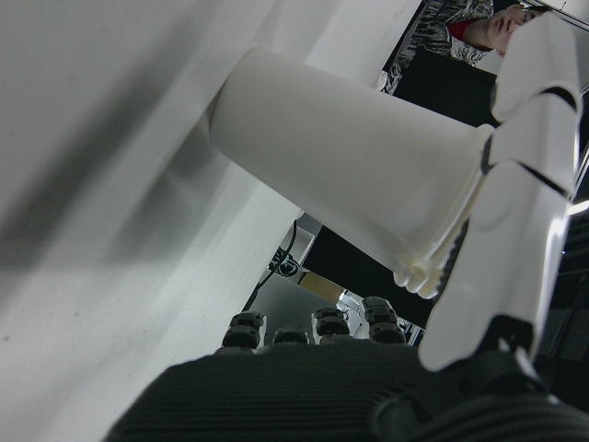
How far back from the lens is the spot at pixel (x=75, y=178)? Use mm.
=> The spot at pixel (x=75, y=178) sits about 122 mm away.
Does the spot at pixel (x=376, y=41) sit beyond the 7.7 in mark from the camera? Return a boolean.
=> True
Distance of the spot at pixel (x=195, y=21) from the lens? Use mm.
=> Approximately 138 mm.
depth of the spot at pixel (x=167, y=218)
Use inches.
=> Roughly 7.7 in.
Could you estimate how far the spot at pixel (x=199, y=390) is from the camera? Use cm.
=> Estimated at 8.6 cm.
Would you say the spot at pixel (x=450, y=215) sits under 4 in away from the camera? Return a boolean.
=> False
